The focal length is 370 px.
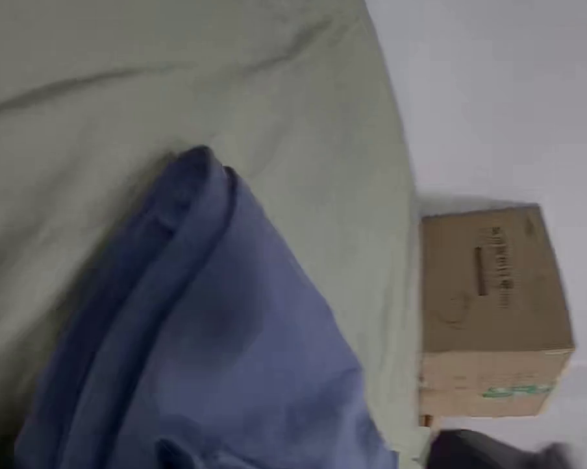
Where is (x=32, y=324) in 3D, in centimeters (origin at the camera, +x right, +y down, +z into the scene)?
(-6.1, 2.0, 7.0)

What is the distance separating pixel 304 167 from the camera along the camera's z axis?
0.801 feet

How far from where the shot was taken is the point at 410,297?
2.592ft

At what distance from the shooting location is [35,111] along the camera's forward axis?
0.248 ft

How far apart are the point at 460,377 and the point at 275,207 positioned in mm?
1126

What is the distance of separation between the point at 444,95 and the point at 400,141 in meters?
0.28

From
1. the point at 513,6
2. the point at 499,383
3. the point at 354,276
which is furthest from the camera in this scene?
the point at 499,383

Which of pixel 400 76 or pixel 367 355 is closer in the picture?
pixel 367 355

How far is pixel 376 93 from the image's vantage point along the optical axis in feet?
2.17

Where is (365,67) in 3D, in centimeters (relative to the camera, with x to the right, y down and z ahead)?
(12.6, -28.1, 58.3)

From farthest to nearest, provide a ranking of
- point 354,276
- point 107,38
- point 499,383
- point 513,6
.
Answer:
point 499,383 > point 513,6 > point 354,276 > point 107,38

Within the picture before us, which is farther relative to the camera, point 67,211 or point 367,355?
point 367,355

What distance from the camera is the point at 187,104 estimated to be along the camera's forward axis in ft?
0.45

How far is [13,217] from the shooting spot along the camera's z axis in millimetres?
68

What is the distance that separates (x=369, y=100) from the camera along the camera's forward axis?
0.56 metres

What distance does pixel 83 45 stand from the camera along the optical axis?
0.09 m

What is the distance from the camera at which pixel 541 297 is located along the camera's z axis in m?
1.00

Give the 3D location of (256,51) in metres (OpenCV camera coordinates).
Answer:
(-0.019, -0.108, 0.201)

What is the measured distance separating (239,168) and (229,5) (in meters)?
0.10

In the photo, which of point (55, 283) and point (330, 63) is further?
point (330, 63)

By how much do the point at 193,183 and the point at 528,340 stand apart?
1.13 meters

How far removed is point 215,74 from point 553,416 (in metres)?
2.80

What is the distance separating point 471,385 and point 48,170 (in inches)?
51.46
